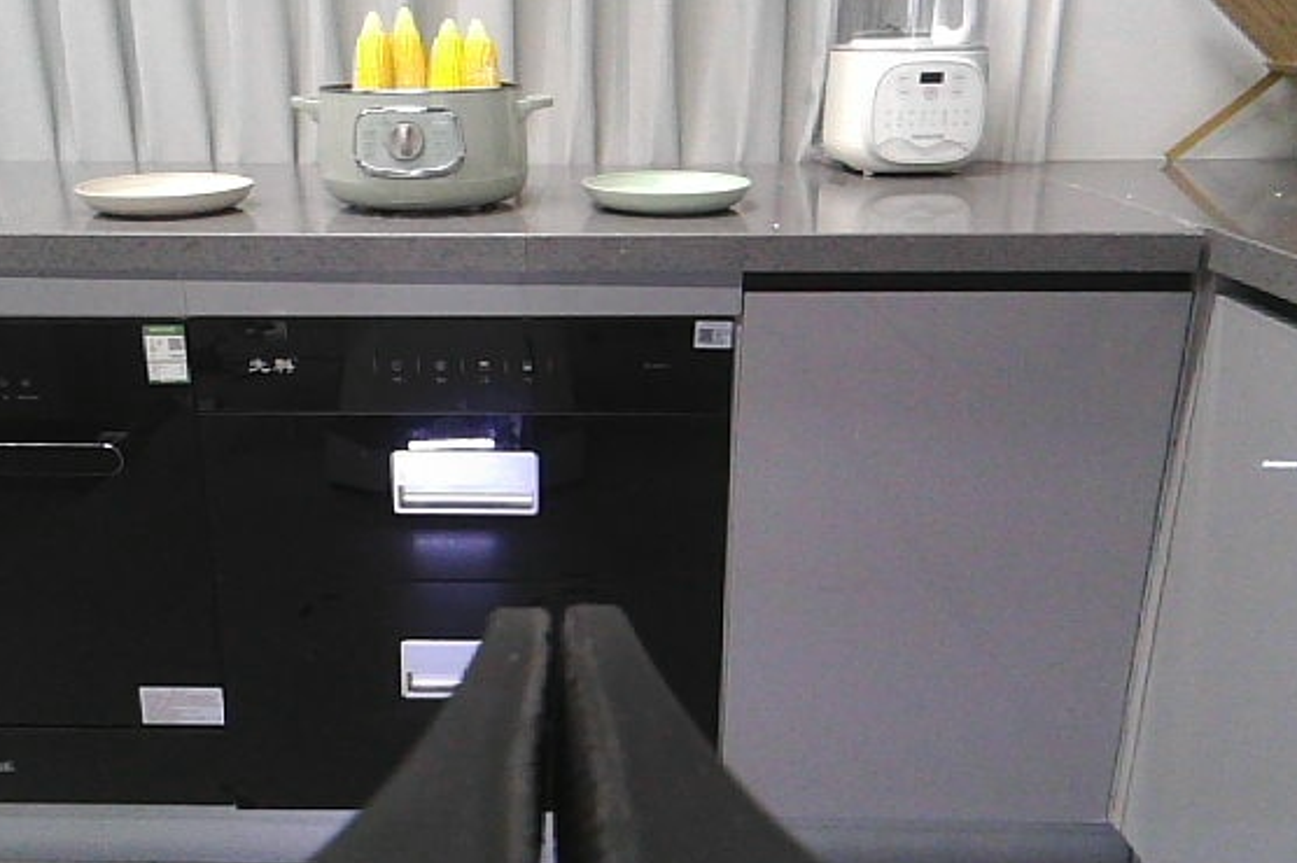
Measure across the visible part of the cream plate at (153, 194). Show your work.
Real size ≈ 17.9 cm
Edge pixels: (78, 194), (246, 194)
Size in the image = 246 − 78 = 168 px
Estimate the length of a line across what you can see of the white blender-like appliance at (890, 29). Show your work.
Real size ≈ 21.8 cm
Edge pixels: (837, 27), (984, 33)
Size in the image = √((984 − 837)² + (33 − 27)²) = 147 px
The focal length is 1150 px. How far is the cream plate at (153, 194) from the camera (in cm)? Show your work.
Depth = focal length × real size ÷ size in the image = 1150 × 17.9 ÷ 168 = 122.5 cm
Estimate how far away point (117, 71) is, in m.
1.78
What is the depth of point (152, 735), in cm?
141.1
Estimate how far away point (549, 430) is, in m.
1.27
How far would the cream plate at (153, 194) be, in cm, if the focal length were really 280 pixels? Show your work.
Depth = focal length × real size ÷ size in the image = 280 × 17.9 ÷ 168 = 29.8 cm
